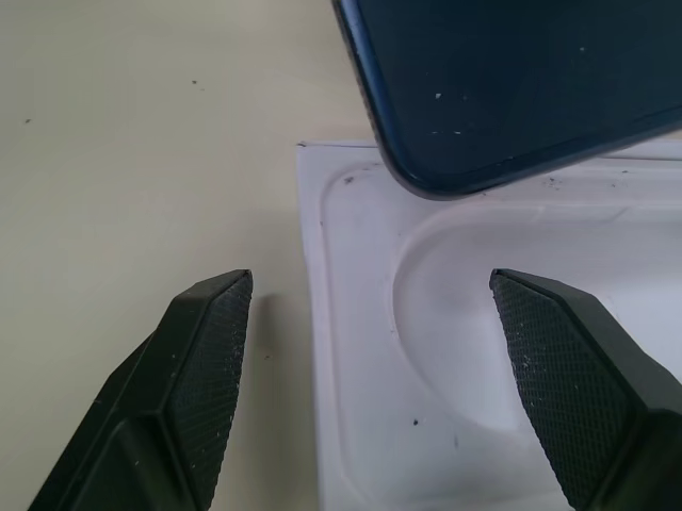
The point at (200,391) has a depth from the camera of 6.7 cm.
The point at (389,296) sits 10.2 cm from the camera.
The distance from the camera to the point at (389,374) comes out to 9.6 cm.
